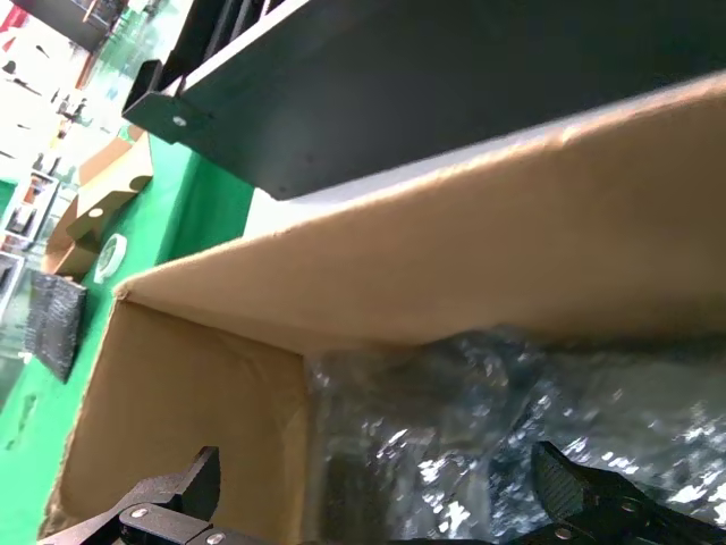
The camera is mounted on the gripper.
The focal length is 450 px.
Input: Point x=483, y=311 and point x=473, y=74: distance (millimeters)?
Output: 151 mm
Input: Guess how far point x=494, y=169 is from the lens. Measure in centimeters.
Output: 10.0 cm
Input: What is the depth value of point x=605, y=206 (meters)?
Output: 0.106 m
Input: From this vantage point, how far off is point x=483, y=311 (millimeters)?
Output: 184 mm
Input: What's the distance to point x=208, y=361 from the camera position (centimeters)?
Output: 26.3 cm
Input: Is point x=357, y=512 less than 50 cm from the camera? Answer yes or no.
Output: Yes
